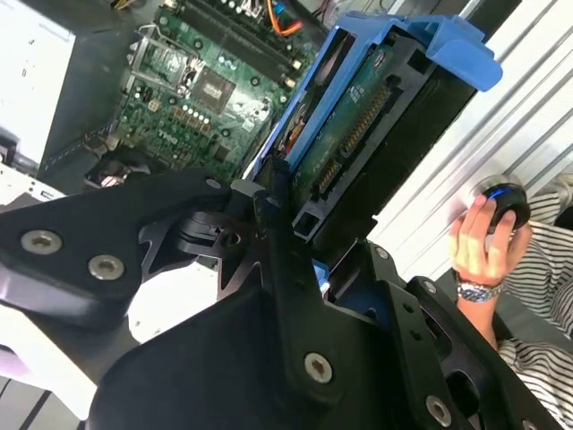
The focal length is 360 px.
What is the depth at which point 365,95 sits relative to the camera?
0.116m

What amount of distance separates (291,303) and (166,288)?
0.594 meters

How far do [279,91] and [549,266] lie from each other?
0.686m

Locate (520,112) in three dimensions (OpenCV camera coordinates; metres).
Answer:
(0.293, -0.125, 0.436)

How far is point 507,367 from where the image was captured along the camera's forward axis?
0.092 metres

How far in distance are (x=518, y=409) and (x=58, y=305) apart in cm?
9.9

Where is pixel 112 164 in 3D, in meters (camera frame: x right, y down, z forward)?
(-0.187, -0.053, 0.383)

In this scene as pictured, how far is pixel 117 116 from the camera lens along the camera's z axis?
0.448 meters

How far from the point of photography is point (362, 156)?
0.114 metres

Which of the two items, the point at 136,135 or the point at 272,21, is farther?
the point at 136,135

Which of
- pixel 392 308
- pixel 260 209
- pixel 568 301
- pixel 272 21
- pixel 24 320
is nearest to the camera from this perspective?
pixel 24 320

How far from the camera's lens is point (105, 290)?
0.063 meters

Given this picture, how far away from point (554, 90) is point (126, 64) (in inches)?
19.78

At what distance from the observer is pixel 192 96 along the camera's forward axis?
43.0cm

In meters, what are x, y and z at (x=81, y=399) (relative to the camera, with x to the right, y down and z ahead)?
(-0.035, 0.032, 0.060)

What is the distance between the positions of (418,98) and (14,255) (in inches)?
4.13

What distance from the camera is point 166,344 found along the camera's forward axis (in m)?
0.062

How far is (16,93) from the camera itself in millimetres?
297

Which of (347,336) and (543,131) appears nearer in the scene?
(347,336)

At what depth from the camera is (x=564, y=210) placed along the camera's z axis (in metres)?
0.718

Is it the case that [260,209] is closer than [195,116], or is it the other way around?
[260,209]

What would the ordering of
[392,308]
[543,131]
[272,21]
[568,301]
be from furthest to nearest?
[568,301] → [543,131] → [272,21] → [392,308]

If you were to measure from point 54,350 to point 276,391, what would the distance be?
0.039m
